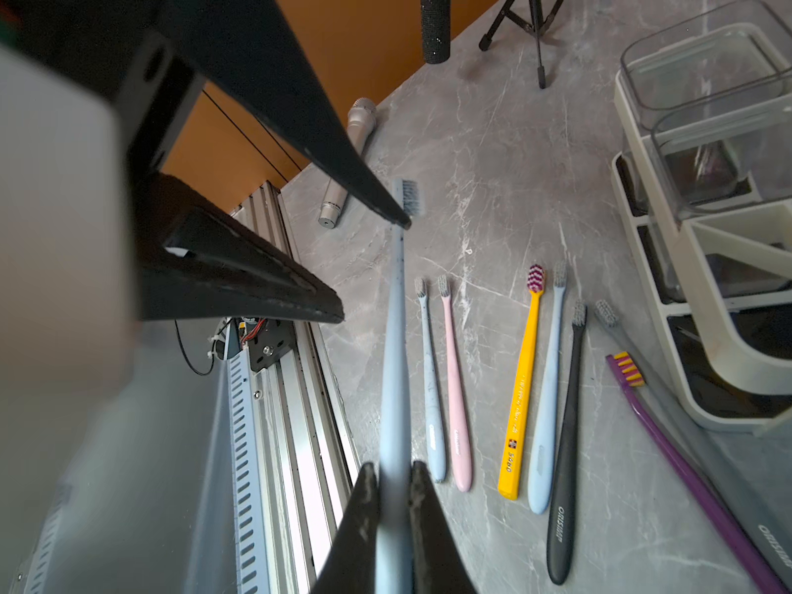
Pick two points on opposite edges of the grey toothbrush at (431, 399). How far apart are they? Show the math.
Physical size: about 18.0 cm
Edge pixels: (423, 279), (438, 481)
Size in pixels = sqrt((438 - 423)^2 + (481 - 279)^2) = 203 px
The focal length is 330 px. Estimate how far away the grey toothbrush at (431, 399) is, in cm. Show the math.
Depth = focal length * physical size / size in pixels = 330 * 18.0 / 203 = 29.3 cm
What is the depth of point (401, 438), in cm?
9.5
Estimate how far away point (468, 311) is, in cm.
33.2
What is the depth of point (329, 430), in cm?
35.1
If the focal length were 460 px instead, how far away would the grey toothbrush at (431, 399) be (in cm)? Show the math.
Depth = focal length * physical size / size in pixels = 460 * 18.0 / 203 = 40.8 cm
